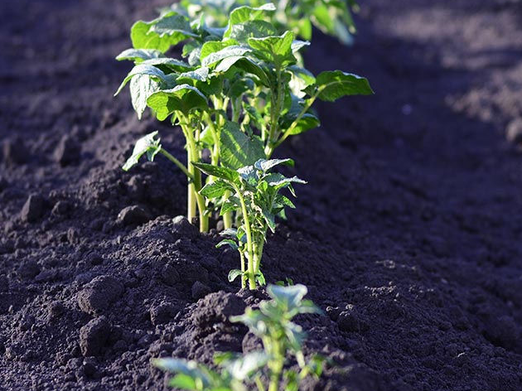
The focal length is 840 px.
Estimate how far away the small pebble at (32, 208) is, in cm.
333.8
